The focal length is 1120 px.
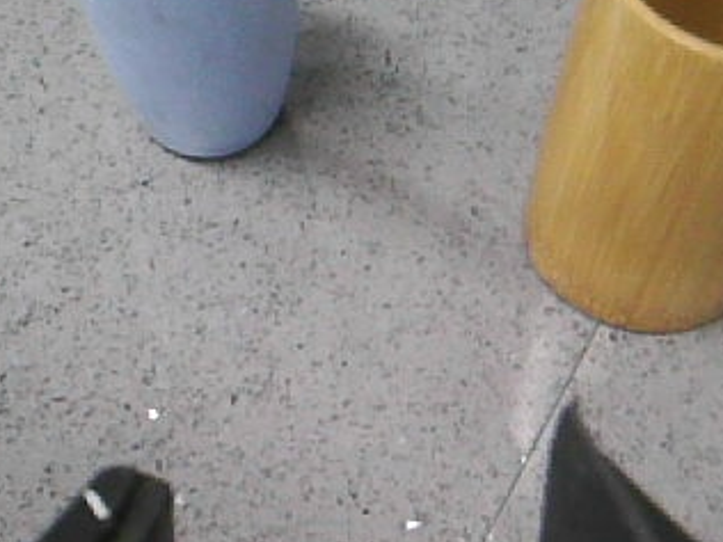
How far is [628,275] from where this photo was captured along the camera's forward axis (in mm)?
351

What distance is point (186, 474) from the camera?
349 millimetres

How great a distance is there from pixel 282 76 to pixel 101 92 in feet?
0.27

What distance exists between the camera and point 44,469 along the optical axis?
1.144ft

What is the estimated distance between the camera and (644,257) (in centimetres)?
34.0

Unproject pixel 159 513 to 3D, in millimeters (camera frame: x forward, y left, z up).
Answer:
(104, 19, -22)

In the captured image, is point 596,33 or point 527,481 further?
point 527,481

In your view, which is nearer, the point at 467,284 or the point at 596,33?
the point at 596,33

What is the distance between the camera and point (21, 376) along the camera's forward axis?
365mm

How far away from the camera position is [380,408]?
0.36 meters

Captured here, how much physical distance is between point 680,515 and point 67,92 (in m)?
0.27

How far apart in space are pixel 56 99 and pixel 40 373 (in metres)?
0.12

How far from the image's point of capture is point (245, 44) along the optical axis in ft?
1.15

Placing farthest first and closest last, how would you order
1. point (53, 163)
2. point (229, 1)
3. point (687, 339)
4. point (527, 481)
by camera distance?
point (53, 163) → point (687, 339) → point (527, 481) → point (229, 1)

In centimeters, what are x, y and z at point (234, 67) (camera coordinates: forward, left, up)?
(35.8, 4.1, 6.5)

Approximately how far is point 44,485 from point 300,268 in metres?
0.11

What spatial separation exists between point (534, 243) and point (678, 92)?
0.11 metres

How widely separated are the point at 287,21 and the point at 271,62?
0.049ft

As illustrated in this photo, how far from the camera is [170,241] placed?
394 mm

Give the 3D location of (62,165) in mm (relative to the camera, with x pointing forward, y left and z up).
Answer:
(411, 110, 39)

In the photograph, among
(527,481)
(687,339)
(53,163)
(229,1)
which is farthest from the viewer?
(53,163)

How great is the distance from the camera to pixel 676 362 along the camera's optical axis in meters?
0.37

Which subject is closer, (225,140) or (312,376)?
(312,376)
